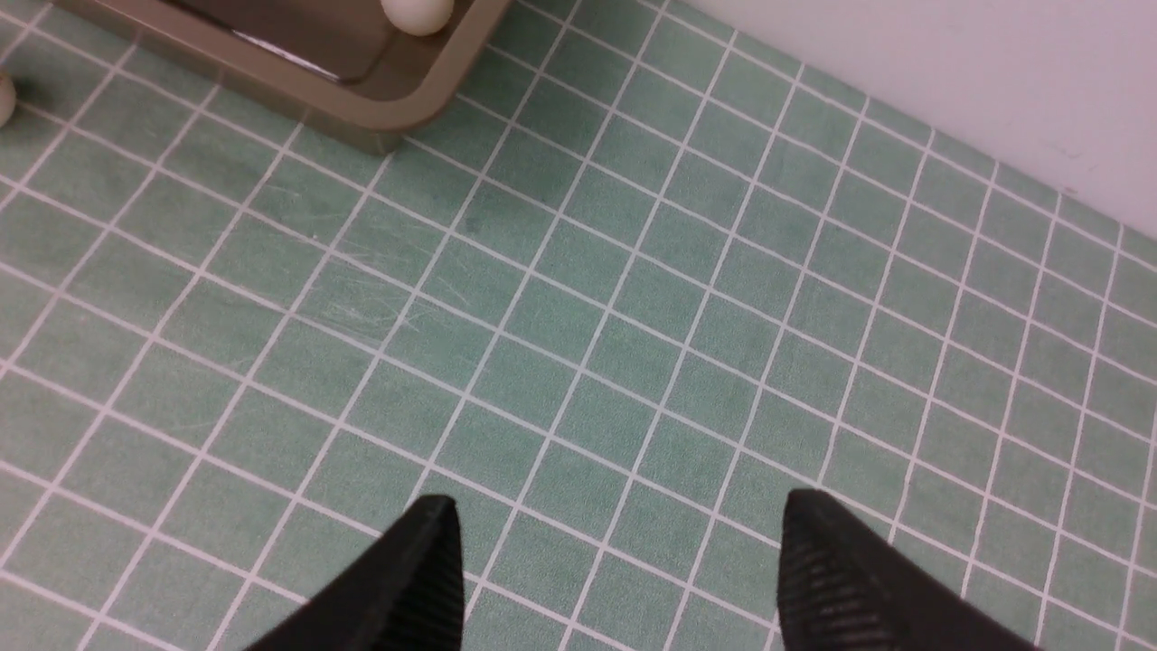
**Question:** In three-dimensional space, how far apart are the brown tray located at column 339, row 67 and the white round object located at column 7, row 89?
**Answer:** 15.6 cm

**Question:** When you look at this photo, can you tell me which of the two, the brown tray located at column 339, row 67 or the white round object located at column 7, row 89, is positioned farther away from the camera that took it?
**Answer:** The brown tray

